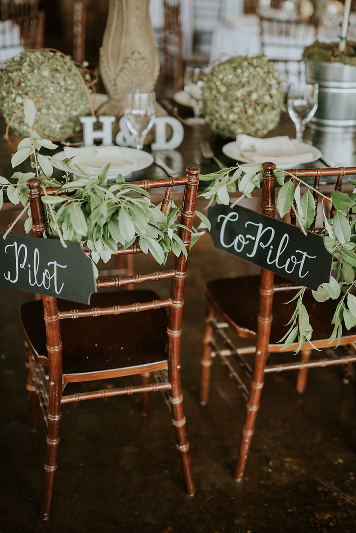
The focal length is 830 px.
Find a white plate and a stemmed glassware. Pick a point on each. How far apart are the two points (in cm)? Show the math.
White plate: at (115, 160), depth: about 227.9 cm
Stemmed glassware: at (301, 104), depth: about 242.5 cm
Difference across the image: about 56.2 cm
Depth difference = 242.5 - 227.9 = 14.6 cm
Distance = sqrt(difference across the image^2 + depth difference^2) = sqrt(56.2^2 + 14.6^2) = 58.1 cm
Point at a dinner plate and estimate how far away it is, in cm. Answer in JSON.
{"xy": [286, 164], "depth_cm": 223.8}
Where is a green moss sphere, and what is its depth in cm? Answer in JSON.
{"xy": [242, 97], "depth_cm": 237.9}
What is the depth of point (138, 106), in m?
2.312
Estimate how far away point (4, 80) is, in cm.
229.1
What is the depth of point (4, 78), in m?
2.291
